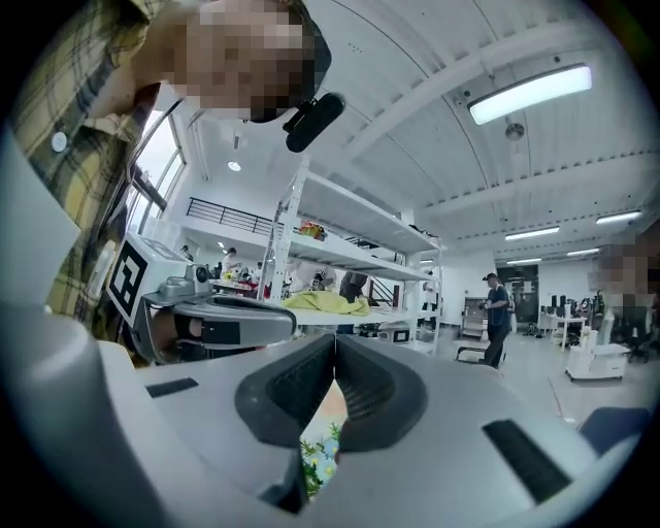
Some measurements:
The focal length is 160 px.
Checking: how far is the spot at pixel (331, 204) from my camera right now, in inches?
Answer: about 50.0 in
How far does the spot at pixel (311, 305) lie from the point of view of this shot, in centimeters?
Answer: about 109.4 cm
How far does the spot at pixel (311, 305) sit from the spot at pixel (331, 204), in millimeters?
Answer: about 828 mm
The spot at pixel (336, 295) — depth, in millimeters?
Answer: about 1158 mm
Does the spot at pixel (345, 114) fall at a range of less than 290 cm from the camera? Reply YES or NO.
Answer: YES
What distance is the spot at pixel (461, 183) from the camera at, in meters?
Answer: about 1.827 m
